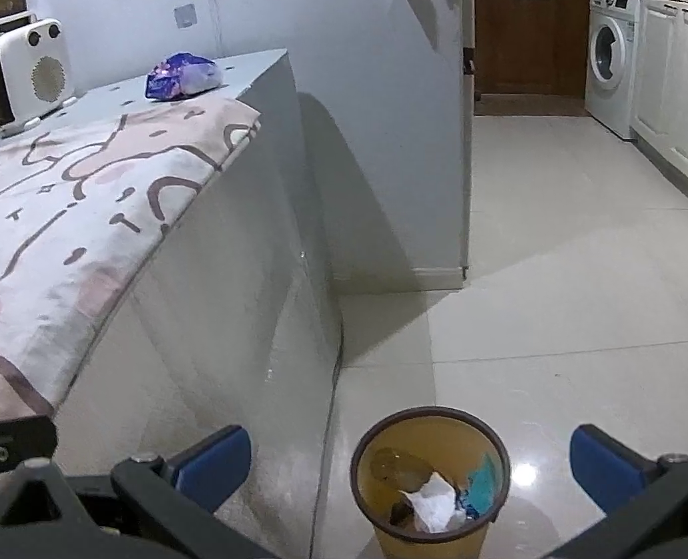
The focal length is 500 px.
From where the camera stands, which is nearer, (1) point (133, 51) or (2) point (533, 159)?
(1) point (133, 51)

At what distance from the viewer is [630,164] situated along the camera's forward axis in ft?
6.944

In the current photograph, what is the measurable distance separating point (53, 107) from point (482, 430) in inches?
45.43

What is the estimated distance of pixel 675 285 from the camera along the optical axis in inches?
53.03

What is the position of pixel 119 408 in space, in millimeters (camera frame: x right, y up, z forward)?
(-176, -96, 347)

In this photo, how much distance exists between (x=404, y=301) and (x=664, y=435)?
821mm

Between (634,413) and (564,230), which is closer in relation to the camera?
(634,413)

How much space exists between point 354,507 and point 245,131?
744mm

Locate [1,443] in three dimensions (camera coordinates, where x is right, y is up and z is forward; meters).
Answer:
(-0.127, -0.056, 0.141)

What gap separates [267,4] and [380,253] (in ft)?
2.492

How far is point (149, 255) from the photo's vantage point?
395 mm

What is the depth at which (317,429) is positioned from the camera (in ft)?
3.277

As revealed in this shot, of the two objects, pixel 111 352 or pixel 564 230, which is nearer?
pixel 111 352

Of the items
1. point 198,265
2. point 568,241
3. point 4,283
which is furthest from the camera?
point 568,241

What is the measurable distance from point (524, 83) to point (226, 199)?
298.9cm

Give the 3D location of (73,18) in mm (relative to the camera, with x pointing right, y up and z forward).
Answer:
(-764, 710, 1074)

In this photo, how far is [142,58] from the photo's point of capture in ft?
3.747

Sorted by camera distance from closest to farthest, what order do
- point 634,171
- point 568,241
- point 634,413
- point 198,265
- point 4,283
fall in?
point 4,283 < point 198,265 < point 634,413 < point 568,241 < point 634,171

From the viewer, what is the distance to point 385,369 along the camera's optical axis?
4.091 ft

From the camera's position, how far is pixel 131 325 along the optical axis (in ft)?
1.245

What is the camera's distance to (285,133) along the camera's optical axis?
933mm

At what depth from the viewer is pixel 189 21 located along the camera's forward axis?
42.75 inches

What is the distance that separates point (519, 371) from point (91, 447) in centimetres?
107.1
